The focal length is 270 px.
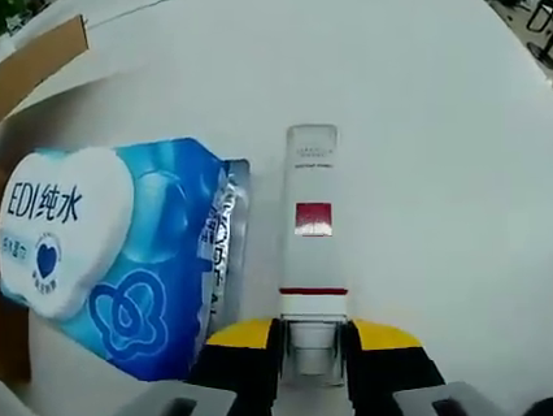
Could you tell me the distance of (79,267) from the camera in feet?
0.25

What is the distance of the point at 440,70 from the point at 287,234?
20.6 cm

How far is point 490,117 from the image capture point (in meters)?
0.17

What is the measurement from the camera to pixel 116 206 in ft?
0.27

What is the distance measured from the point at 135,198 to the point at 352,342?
9.2 centimetres

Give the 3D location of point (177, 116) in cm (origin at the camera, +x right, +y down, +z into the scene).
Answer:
(-7.7, -6.9, 19.2)

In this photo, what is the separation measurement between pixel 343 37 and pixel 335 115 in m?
0.10

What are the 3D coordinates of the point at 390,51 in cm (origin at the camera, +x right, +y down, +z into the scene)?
(9.8, -14.0, 20.1)

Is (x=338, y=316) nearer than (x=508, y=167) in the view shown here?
Yes

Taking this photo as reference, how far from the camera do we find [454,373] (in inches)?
4.23

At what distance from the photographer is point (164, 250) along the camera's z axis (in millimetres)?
87

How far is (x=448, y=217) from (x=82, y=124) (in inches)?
12.32

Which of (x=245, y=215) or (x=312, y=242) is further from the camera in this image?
(x=245, y=215)

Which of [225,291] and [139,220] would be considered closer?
[139,220]

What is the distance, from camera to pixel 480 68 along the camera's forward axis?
0.630 feet

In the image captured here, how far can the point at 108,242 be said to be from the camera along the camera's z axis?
79 millimetres

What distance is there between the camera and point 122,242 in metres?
0.08
